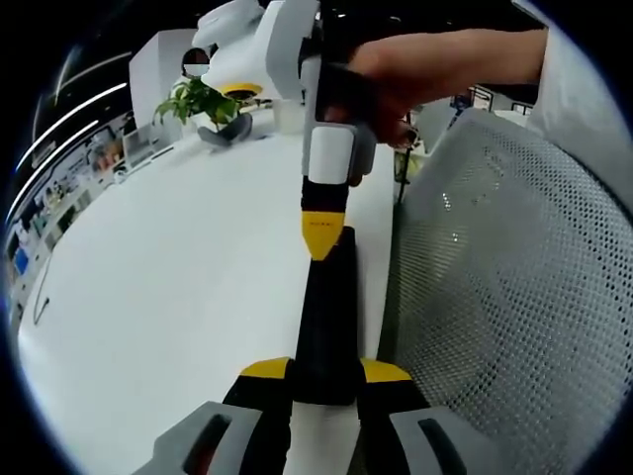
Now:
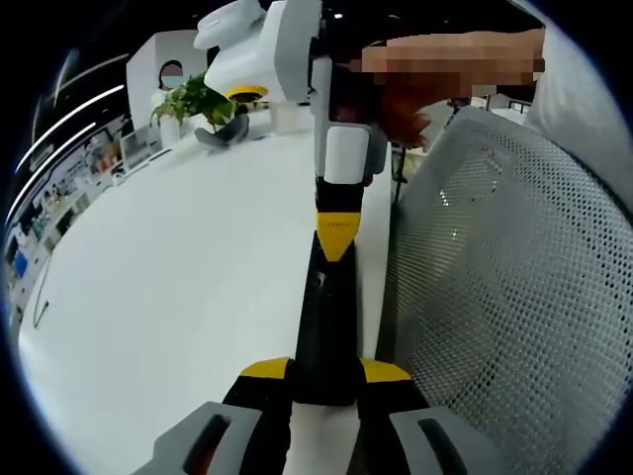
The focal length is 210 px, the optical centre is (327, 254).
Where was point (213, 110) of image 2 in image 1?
[216, 109]
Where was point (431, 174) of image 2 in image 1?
[433, 175]
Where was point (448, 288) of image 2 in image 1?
[450, 289]
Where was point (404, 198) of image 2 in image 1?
[406, 199]
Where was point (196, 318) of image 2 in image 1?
[196, 316]
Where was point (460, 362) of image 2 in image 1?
[461, 363]
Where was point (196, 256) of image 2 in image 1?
[197, 255]
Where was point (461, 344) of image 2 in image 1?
[462, 345]
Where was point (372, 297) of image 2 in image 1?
[373, 297]
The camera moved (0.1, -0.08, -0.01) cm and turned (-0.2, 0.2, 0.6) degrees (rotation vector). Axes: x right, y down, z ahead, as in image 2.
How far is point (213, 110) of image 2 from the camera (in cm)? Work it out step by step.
In image 1: (216, 109)
Lens distortion: too large to triangulate
Depth ≈ 44.8 cm
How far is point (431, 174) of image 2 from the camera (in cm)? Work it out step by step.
In image 1: (433, 175)
Lens distortion: too large to triangulate
Depth ≈ 18.7 cm
